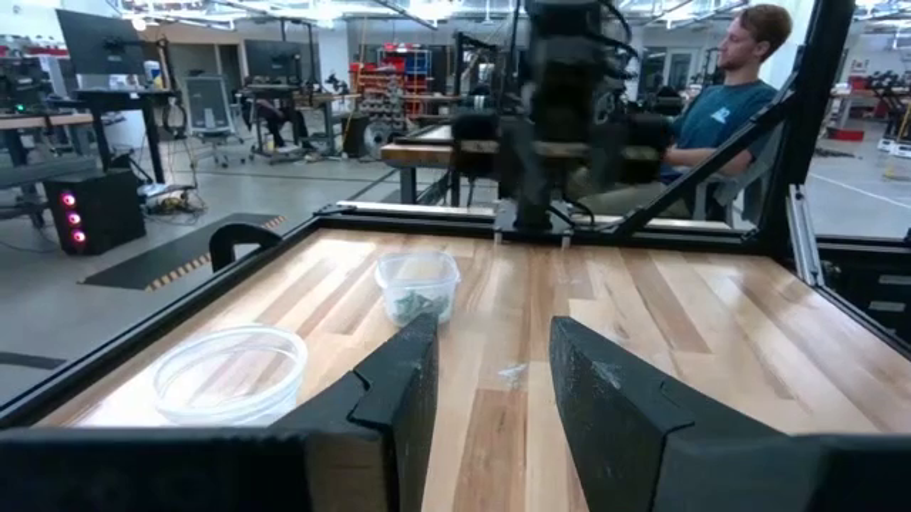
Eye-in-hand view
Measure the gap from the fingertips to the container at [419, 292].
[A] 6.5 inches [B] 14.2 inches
B
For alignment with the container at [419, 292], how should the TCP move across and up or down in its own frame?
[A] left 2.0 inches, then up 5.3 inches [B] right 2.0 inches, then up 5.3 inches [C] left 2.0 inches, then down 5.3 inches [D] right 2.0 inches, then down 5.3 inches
C
